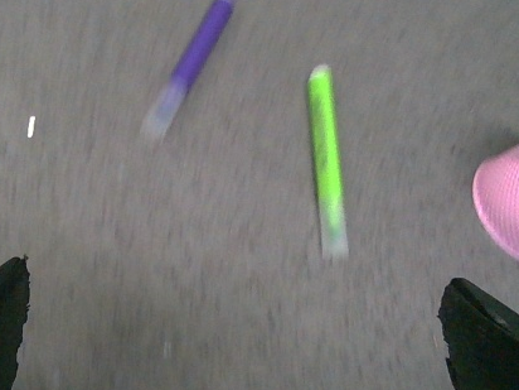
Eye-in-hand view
Query: How long is a straight line from the fingertips to the purple pen at <158, 120>? No need to be exact.
Result: 212 millimetres.
Query: Quick one: fingertip distance to the green marker at <320, 82>? No need to be exact.
Result: 266 millimetres.
